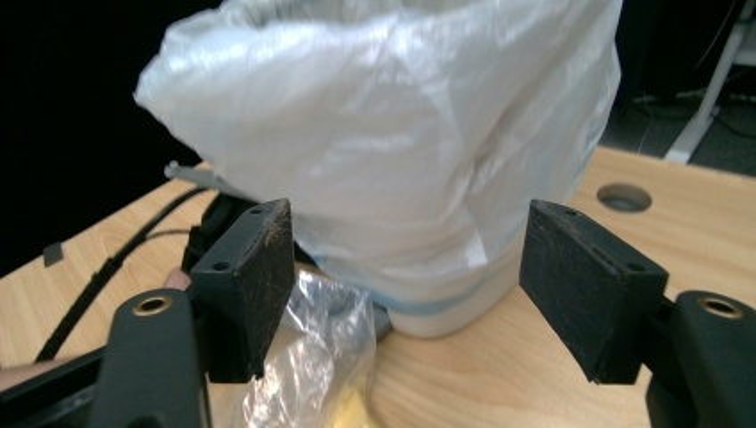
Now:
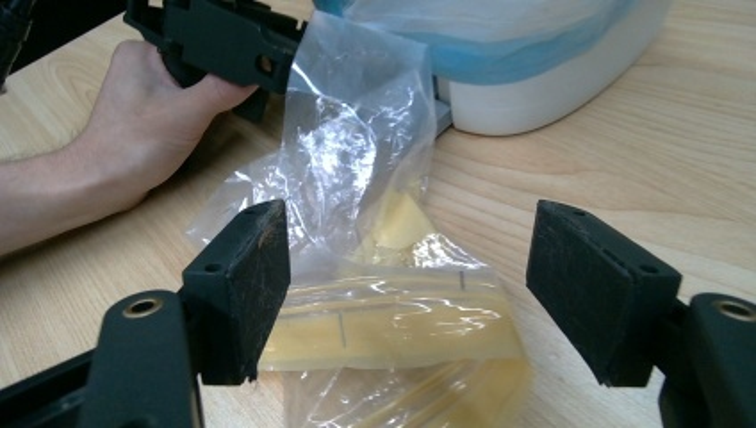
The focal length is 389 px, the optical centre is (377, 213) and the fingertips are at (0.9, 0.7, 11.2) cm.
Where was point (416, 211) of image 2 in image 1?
[360, 404]
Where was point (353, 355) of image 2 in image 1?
out of view
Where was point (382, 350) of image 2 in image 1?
out of view
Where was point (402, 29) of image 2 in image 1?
[354, 281]
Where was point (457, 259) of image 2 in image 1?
out of view
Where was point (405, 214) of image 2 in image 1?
[353, 406]
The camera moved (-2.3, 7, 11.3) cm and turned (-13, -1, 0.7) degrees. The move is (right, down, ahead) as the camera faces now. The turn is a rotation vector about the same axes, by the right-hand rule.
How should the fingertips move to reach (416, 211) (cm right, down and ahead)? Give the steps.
In image 1: (360, 404)
Lens distortion: small
Without the rotation = (360, 404) rotated by (13, 1, -0.7) degrees = (370, 304)
Parallax in y = 304 − 211 = 93 px
Pixels from centre = 304 − 213 = 91 px
Depth = (focal length × move down − pixels from centre × move ahead) ÷ parallax = (389 × 7 − 91 × 11.3) ÷ 93 = (2723 − 1028.3) ÷ 93 = 1694.7 ÷ 93 = 18.2 cm
Right of the camera = (x − centre x) × depth ÷ focal length = (416 − 377) × 18.2 ÷ 389 = 1.8 cm
Down from the camera = (y − centre y) × depth ÷ focal length = (211 − 213) × 18.2 ÷ 389 = -0.1 cm
Offset = (right, down, depth) − fingertips = (1.8, -0.1, 18.2) − (0.9, 0.7, 11.2) = (0.9, -0.8, 7.0) cm
Between the fingers? no
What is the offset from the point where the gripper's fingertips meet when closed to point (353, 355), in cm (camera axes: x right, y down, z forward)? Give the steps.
In image 1: out of view, so can't triangulate
Estimated depth ≈ 14.5 cm
Right of the camera = (x − centre x) × depth ÷ focal length = (353 − 377) × 14.5 ÷ 389 = -0.9 cm
Down from the camera = (y − centre y) × depth ÷ focal length = (355 − 213) × 14.5 ÷ 389 = 5.3 cm
Offset = (right, down, depth) − fingertips = (-0.9, 5.3, 14.5) − (0.9, 0.7, 11.2) = (-1.8, 4.6, 3.3) cm
Between the fingers? no
